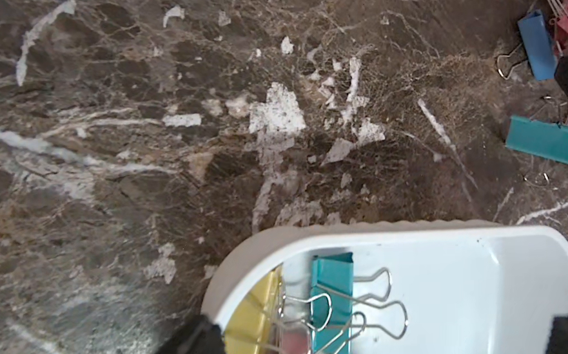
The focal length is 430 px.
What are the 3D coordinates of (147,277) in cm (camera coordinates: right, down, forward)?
(-6.4, 4.4, 25.0)

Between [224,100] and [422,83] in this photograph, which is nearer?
[224,100]

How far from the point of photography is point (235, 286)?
0.198 m

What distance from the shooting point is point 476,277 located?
0.322m

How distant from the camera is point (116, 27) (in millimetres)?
226

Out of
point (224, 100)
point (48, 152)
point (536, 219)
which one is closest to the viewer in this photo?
point (48, 152)

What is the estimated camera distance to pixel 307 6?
25.3 cm

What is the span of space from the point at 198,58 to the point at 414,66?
140 mm

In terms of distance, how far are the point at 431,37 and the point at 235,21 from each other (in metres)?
0.137

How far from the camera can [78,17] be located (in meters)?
0.221

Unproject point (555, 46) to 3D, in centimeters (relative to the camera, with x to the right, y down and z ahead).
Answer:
(22.8, -10.1, 31.6)

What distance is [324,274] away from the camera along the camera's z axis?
0.270 meters

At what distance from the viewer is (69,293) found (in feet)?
0.789

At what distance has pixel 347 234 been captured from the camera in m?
0.208

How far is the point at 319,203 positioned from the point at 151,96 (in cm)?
11.0

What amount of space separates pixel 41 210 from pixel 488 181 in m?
0.278

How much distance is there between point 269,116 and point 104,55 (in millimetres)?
85

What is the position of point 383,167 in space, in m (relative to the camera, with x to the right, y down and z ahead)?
(0.067, -0.006, 0.287)

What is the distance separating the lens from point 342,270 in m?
0.267

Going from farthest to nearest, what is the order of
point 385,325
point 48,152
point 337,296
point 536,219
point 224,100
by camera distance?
point 536,219, point 385,325, point 337,296, point 224,100, point 48,152

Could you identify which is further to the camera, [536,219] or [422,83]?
[536,219]

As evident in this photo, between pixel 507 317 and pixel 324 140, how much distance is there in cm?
19.7

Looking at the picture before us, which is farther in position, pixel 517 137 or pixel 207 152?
pixel 517 137
